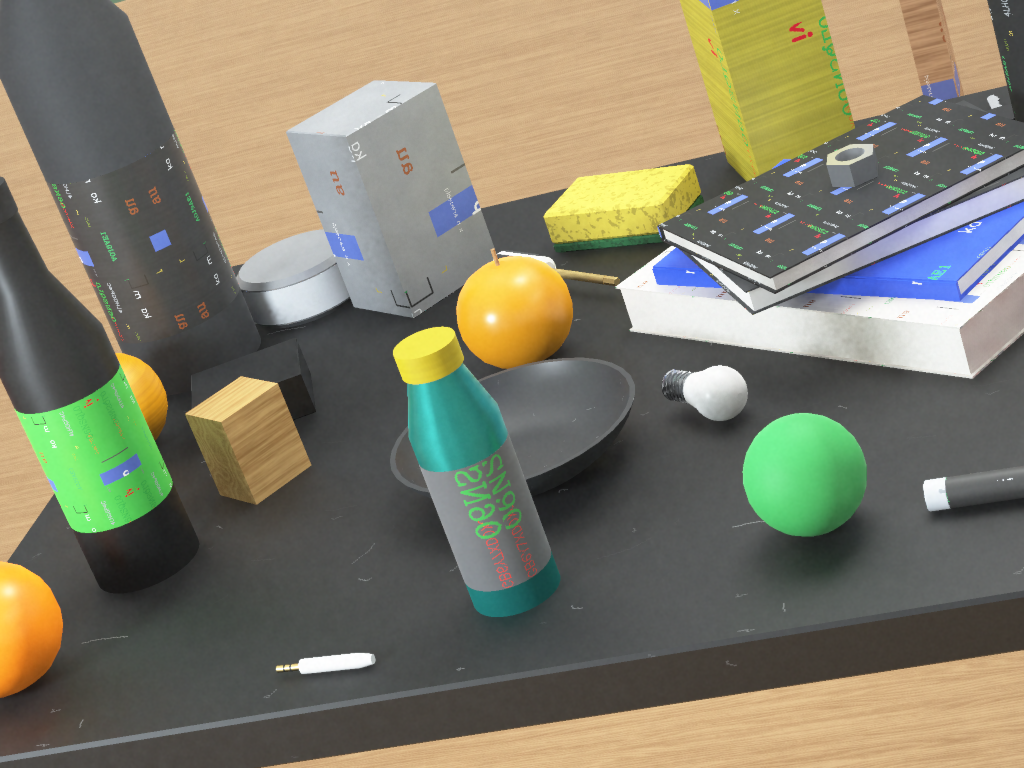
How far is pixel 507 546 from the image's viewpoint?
3.260 feet

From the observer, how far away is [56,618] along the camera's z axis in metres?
1.09

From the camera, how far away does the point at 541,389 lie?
1.18 metres

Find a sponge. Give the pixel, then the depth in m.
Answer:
(621, 208), 1.351 m

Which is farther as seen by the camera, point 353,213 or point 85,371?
point 353,213

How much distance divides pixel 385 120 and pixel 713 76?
0.21 m

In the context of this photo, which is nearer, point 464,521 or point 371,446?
point 464,521

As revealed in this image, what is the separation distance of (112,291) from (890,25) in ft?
8.53

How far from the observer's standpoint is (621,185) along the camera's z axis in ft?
4.53

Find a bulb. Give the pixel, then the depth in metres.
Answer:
(708, 391), 1.098 metres

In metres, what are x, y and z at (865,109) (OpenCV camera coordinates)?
(0.566, -0.439, 3.408)

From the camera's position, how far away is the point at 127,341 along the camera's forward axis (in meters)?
1.38

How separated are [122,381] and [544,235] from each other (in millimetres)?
387

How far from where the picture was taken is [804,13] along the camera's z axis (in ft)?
4.29

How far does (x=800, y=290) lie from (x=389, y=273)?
1.099 ft

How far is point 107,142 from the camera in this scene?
4.307 feet

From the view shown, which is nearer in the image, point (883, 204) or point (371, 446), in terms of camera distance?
point (883, 204)

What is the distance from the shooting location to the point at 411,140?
1.35 m

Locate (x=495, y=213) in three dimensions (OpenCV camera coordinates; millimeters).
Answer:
(-12, -120, 1494)
